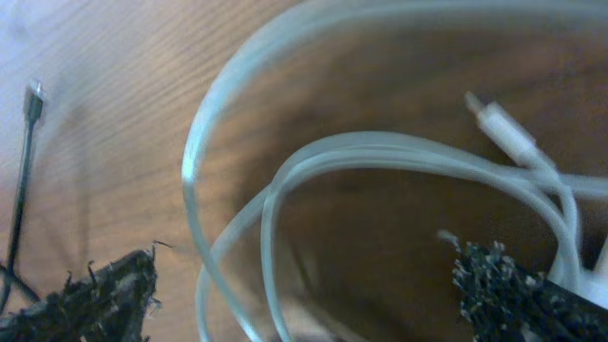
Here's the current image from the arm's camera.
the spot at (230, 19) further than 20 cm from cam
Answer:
no
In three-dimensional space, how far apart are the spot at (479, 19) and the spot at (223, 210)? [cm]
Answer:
Approximately 12.5 cm.
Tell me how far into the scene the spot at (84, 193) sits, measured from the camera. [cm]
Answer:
That's 19.5 cm.
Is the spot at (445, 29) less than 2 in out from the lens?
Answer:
no
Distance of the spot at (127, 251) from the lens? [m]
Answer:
Roughly 0.169 m.
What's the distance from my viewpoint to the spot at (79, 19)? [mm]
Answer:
Looks like 227 mm.
